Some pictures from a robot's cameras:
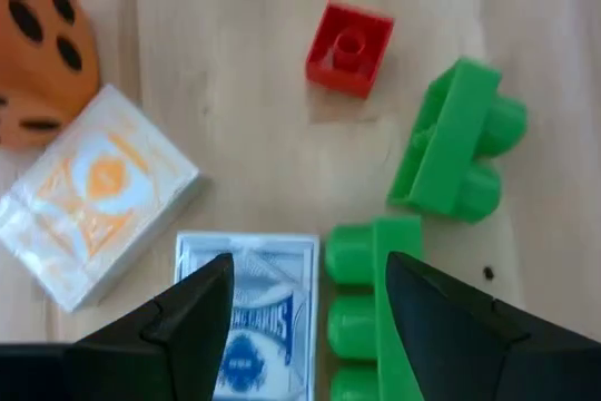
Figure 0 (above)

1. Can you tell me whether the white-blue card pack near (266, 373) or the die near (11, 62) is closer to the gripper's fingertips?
white-blue card pack
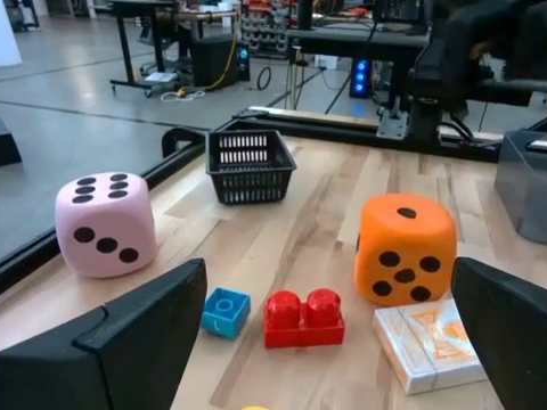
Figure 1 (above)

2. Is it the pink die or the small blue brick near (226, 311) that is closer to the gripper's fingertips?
small blue brick
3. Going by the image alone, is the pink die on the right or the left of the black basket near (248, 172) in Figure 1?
left
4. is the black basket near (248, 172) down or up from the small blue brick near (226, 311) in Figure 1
up
